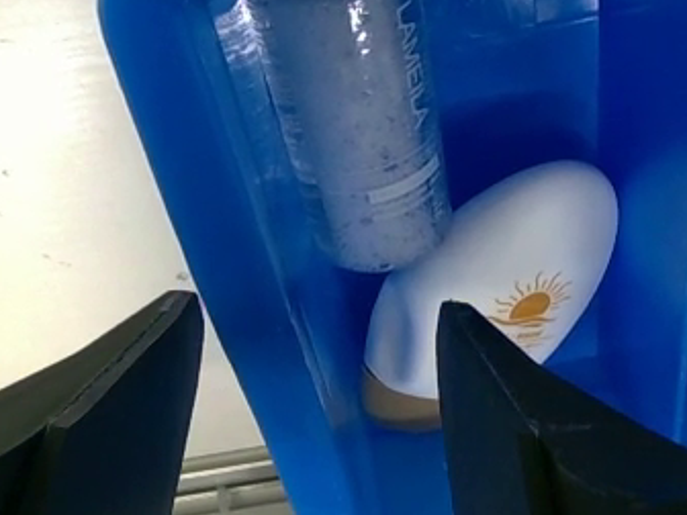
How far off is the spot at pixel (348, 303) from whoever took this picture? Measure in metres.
Around 0.224 metres.
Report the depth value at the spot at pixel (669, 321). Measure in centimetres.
I'd estimate 18.8 centimetres.
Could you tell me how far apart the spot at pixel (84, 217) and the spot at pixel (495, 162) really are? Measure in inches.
Approximately 4.4 inches.
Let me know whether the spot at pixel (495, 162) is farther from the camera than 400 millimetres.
No.
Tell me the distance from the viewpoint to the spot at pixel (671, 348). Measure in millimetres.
Looks like 190 millimetres.
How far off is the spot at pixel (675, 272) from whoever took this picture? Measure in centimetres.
Maybe 17.7 centimetres.
